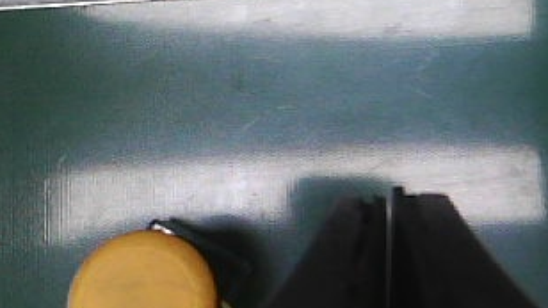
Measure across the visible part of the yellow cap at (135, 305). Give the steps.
Real span ~ 4.0 cm
Edges: (68, 305), (216, 305)
Apparent span = 216 - 68 = 148 px
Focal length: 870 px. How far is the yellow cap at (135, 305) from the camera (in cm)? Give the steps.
Distance = focal length * real span / apparent span = 870 * 4.0 / 148 = 23.5 cm
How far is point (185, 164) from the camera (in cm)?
30.1
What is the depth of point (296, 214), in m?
0.300
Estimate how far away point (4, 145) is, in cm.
29.9
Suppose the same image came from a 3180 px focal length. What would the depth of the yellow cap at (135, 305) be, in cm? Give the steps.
Distance = focal length * real span / apparent span = 3180 * 4.0 / 148 = 85.9 cm
